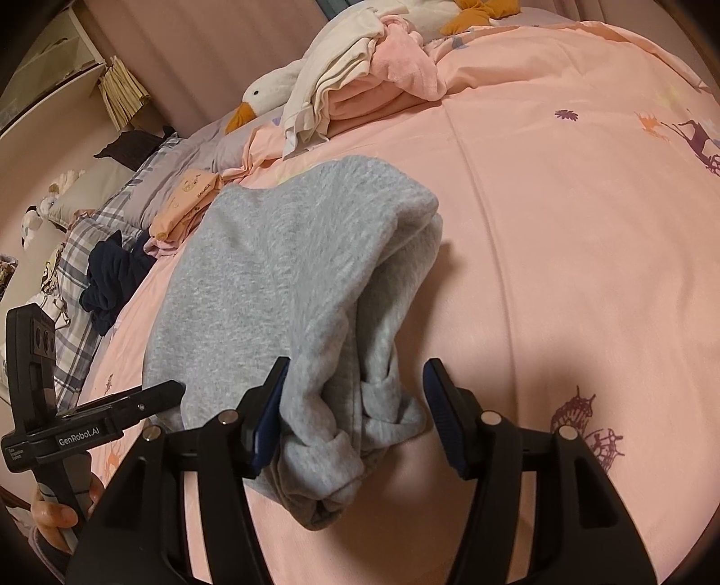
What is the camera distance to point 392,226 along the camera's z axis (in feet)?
0.323

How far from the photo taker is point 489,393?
0.352 ft

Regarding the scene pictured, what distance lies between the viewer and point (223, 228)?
215 mm

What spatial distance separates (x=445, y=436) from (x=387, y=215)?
8.1cm

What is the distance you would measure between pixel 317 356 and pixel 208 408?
9.7 centimetres

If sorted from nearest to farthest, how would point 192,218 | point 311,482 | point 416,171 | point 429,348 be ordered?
1. point 311,482
2. point 429,348
3. point 416,171
4. point 192,218

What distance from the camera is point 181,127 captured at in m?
1.091

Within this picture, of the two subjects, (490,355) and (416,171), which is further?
(416,171)

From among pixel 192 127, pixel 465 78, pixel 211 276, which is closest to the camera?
pixel 211 276

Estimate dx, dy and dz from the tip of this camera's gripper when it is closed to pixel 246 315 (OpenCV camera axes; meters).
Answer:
(-0.072, -0.024, 0.031)

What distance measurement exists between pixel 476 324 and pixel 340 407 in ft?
0.256

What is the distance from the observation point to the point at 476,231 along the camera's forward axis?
0.163 metres

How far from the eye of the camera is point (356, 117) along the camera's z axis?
14.51 inches

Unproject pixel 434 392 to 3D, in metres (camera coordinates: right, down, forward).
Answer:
(0.028, 0.037, 0.099)

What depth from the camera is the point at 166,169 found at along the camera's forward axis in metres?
0.708

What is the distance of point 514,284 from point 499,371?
48 millimetres

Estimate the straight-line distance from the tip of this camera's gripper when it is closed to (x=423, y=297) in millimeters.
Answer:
55

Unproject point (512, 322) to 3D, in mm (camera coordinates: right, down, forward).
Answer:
(74, 14, 120)

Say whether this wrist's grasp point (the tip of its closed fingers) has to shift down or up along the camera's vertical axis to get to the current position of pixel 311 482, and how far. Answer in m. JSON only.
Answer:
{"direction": "down", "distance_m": 0.027}

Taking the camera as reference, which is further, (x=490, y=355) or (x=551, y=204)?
(x=551, y=204)

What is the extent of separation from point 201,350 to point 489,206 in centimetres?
22.2

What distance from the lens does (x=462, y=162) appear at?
0.689ft

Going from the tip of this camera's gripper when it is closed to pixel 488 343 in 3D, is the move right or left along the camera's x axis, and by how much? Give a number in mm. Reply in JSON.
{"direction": "right", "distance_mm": 59}

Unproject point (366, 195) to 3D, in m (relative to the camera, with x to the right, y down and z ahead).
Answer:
(0.002, -0.042, 0.111)

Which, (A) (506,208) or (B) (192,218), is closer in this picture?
(A) (506,208)

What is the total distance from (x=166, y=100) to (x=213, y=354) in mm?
1660

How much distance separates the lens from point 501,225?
15.6 cm
